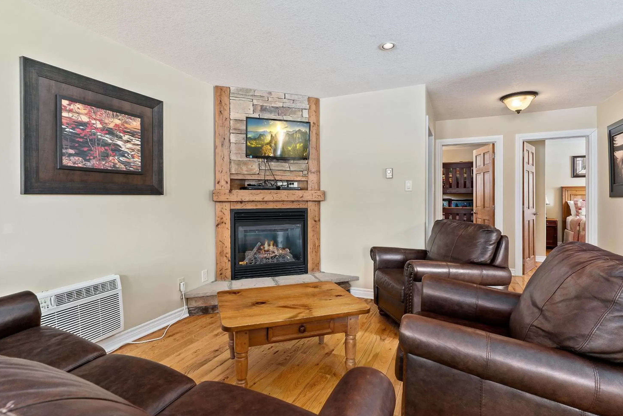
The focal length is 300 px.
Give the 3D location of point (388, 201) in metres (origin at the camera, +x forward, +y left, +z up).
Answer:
(3.39, -0.89, 0.08)

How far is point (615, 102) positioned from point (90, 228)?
5.51m

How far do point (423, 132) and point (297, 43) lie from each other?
1.66 m

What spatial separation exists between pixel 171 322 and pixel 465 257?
2.65m

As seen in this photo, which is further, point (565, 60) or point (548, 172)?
point (548, 172)

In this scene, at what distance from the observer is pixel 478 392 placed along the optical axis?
108 centimetres

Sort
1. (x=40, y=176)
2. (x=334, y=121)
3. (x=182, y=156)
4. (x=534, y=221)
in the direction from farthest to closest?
(x=534, y=221)
(x=334, y=121)
(x=182, y=156)
(x=40, y=176)

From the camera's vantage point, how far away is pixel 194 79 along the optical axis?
3.03 m

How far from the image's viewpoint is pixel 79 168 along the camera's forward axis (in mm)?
2131

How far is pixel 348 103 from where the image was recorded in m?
3.53

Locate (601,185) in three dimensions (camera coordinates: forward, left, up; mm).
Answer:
(3816, -3772, 294)

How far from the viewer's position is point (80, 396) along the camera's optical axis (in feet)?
1.31

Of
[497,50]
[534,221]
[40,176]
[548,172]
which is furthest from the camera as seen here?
[548,172]

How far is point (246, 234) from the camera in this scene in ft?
11.4

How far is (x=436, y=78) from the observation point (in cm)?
301

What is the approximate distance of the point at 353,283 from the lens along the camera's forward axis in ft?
11.6

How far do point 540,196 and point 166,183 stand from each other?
573 centimetres

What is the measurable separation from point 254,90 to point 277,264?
2.03 metres

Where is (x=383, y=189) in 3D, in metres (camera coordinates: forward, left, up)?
(3.41, -0.83, 0.22)

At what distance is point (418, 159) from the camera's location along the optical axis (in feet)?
10.6

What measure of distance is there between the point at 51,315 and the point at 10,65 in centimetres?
156

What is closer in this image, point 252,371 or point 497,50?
point 252,371
